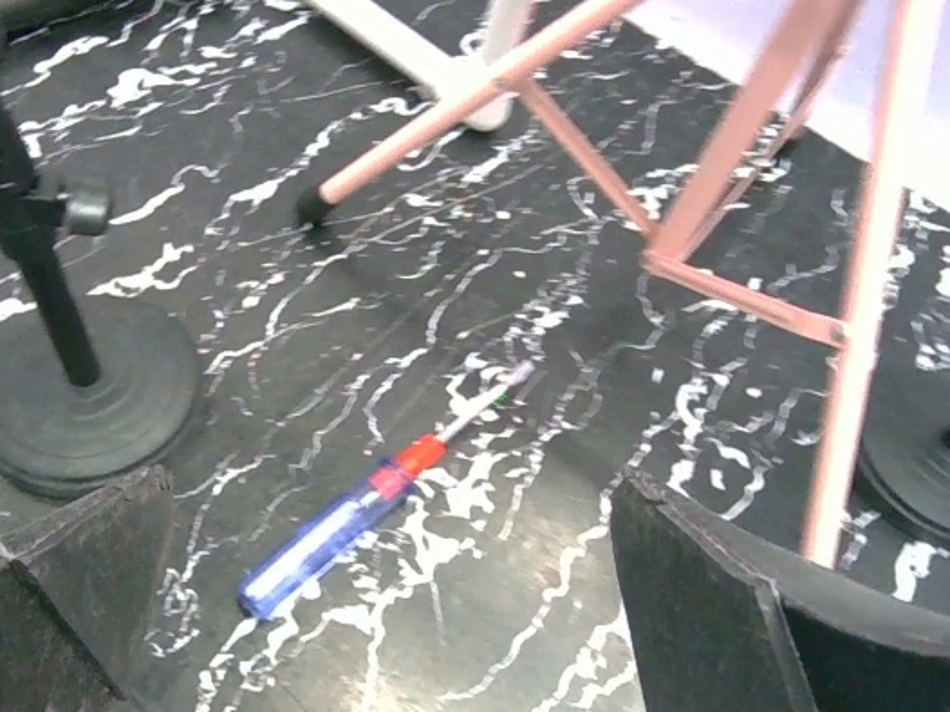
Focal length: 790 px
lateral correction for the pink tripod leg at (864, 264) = right
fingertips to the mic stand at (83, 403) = 29.5cm
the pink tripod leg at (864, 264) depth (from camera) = 31.1cm
